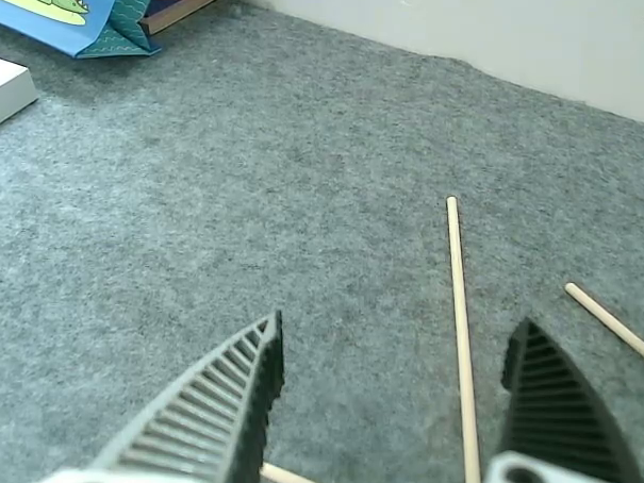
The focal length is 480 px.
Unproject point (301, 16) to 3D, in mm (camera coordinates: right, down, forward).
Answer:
(-19, -213, 458)

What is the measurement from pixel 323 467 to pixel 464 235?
0.512ft

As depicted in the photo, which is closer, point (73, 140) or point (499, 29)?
point (73, 140)

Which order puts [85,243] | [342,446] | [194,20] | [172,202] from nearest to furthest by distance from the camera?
[342,446] < [85,243] < [172,202] < [194,20]

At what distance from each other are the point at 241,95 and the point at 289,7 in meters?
0.153

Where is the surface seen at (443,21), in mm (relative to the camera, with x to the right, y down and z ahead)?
(103, -187, 412)

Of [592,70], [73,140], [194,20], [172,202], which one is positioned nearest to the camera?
[172,202]

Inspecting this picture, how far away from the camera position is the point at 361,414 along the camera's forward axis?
0.203 metres

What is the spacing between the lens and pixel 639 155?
0.358 m

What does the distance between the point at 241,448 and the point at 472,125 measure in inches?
13.04

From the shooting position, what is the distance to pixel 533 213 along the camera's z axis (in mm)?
302

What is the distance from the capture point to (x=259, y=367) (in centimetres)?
10.2

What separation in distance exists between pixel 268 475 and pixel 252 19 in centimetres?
39.7

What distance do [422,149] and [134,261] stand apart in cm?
20.2

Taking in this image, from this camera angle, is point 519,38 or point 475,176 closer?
point 475,176

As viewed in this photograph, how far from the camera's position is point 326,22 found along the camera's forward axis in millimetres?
452

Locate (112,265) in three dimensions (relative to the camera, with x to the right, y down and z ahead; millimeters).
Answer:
(-106, 12, 243)

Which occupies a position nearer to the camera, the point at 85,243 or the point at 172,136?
the point at 85,243

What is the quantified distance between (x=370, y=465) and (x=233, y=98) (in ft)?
0.881

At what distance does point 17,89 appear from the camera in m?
0.312

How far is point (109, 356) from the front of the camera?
0.210 meters

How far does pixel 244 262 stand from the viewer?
252 mm

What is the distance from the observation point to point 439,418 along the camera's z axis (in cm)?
20.5
